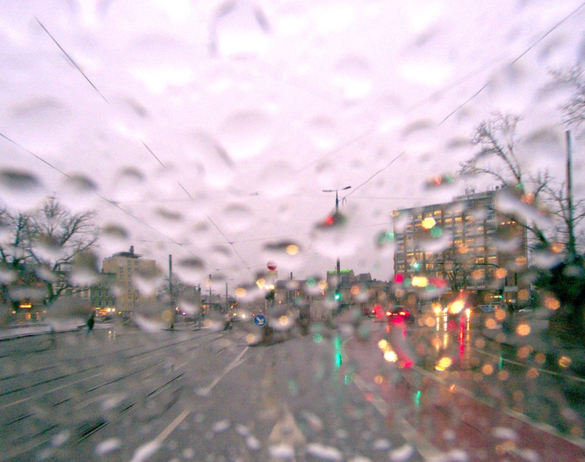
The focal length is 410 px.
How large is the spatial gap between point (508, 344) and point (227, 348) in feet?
41.5

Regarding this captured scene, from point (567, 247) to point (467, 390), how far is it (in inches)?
905

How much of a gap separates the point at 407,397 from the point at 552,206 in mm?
29993

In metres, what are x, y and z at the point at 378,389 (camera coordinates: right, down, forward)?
(1.75, 3.13, 7.89)

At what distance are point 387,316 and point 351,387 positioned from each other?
125 feet

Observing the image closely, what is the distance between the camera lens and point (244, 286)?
23091 mm

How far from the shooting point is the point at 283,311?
735 inches

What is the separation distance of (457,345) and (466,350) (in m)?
1.90

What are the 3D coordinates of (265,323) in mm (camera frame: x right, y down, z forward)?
(-1254, 4210, 18557)

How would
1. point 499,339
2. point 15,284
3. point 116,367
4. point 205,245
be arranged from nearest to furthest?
point 116,367 < point 499,339 < point 205,245 < point 15,284

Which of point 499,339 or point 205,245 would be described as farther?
point 205,245

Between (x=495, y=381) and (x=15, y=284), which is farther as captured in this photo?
(x=15, y=284)

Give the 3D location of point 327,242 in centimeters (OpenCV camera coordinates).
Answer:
(192, 71, 2336)

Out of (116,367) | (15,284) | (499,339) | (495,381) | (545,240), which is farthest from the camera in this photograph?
(15,284)

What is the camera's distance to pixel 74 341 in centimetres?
4240

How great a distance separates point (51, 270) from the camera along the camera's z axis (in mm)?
64204

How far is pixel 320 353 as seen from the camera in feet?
59.9

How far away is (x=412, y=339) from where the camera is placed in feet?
141

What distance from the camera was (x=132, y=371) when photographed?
10.9m

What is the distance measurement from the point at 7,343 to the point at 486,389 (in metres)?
34.3

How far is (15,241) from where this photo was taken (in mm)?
56769

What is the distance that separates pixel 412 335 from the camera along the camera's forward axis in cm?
4331
